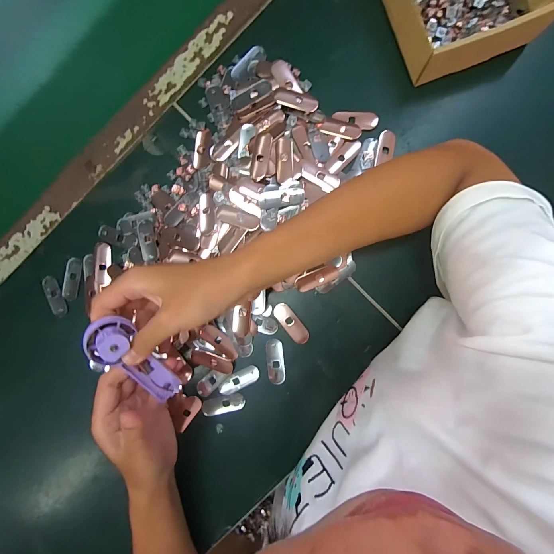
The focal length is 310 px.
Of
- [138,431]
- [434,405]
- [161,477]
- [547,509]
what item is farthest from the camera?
[161,477]

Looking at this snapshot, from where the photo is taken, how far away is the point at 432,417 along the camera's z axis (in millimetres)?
205

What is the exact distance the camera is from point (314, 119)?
348 mm

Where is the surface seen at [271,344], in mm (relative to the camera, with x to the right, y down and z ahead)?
(-6, 76, 351)

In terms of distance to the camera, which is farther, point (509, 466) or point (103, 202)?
point (103, 202)

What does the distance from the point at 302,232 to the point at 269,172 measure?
0.408 ft

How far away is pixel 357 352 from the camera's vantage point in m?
0.346

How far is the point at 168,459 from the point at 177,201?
0.267 meters

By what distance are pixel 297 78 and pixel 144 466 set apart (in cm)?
41.7

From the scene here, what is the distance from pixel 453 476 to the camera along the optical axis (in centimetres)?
17.5

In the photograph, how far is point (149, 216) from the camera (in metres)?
0.360

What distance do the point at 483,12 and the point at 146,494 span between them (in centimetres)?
58.3

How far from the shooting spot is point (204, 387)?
355 mm

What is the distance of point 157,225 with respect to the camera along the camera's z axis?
0.358 meters

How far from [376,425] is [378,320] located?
12.2 cm

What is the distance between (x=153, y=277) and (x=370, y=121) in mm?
285

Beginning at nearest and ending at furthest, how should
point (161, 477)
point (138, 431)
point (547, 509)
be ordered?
point (547, 509) < point (138, 431) < point (161, 477)

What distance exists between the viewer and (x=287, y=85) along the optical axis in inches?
13.69

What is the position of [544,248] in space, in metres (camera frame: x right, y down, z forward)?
(0.174, -0.019, 0.203)

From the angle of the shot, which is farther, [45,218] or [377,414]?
[45,218]

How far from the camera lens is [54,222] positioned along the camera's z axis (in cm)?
37.8

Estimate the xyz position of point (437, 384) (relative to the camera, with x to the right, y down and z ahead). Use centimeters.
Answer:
(11.9, 7.9, 23.1)
